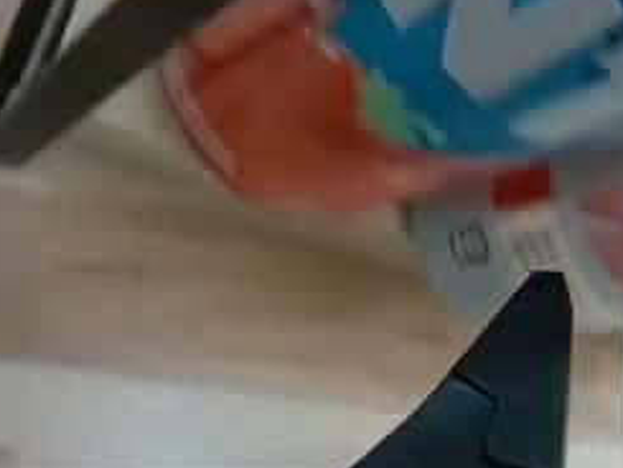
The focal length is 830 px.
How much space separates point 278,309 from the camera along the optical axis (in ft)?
0.752

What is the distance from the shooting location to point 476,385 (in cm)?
7.2

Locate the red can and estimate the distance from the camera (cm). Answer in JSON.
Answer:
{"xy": [514, 34], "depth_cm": 13.0}

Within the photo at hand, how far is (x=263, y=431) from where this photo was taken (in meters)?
0.222

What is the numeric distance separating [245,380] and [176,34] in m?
0.120

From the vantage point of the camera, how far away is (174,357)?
213 mm

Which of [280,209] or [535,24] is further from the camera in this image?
[280,209]

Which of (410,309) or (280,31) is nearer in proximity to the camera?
(280,31)

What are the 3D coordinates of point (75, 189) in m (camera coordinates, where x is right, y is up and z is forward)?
(-0.053, 0.011, 0.206)

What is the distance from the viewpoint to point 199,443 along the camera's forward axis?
0.214 m

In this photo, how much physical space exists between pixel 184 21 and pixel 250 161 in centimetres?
9.2

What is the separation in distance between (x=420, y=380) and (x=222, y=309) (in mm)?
67

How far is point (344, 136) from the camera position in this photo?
0.580 feet

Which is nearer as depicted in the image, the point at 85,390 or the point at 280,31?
the point at 280,31

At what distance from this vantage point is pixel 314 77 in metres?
0.171

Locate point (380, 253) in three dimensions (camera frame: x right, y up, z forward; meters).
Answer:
(0.021, -0.006, 0.249)

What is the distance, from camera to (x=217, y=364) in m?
0.219

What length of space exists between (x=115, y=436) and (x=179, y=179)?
0.062 meters
